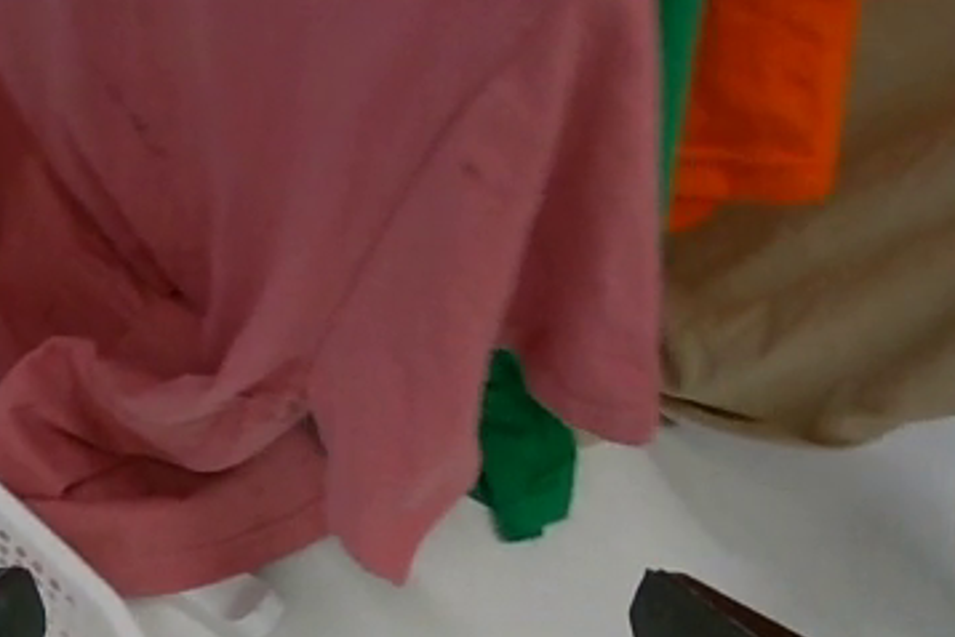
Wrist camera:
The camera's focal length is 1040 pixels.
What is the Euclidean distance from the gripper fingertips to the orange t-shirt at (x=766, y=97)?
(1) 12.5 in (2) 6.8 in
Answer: 1
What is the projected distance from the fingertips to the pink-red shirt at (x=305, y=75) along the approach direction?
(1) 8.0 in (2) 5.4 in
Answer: 1
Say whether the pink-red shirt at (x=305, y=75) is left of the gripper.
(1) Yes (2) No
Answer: 1
